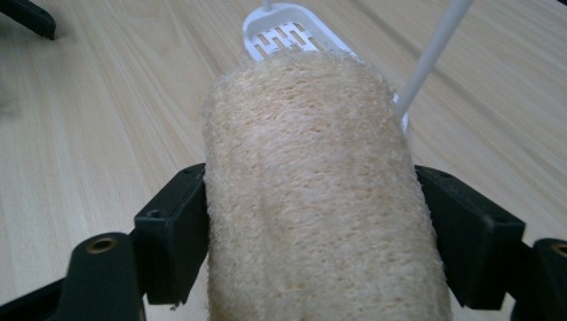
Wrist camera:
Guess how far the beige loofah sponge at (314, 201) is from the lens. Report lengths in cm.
~6.5 centimeters

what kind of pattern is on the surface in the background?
light wood grain

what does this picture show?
a close-up of a beige loofah-like sponge between black gripper jaws, with a white slotted item behind it over a pale wood-look surface.

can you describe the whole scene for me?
a black gripper has a beige, loofah-like sponge between its jaws, filling much of the view. behind it, a white slotted object and a thin white rod are on or above a light wood-look surface. a bit of something black shows in the top left corner.

